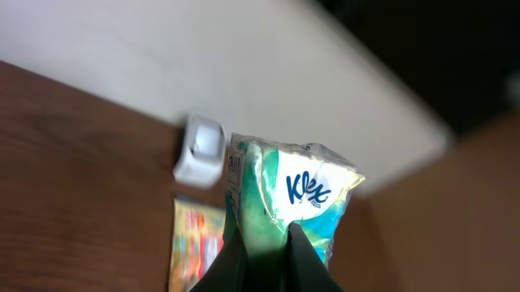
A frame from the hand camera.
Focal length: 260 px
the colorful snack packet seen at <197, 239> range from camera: 461 mm
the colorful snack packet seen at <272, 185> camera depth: 80 mm
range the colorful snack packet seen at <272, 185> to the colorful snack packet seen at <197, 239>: 426 mm
